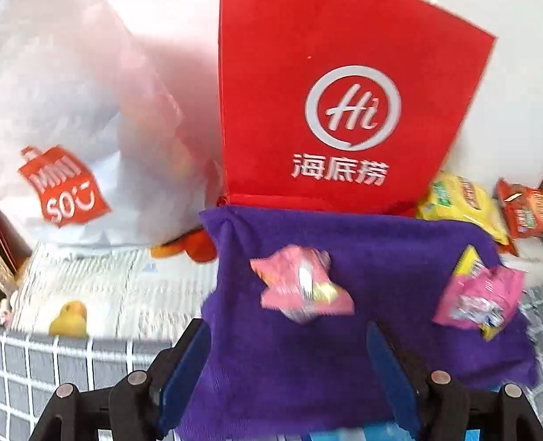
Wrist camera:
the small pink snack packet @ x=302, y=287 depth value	210 mm
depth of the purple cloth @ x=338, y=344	220 mm
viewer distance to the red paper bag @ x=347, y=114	219 mm
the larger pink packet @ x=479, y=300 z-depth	204 mm
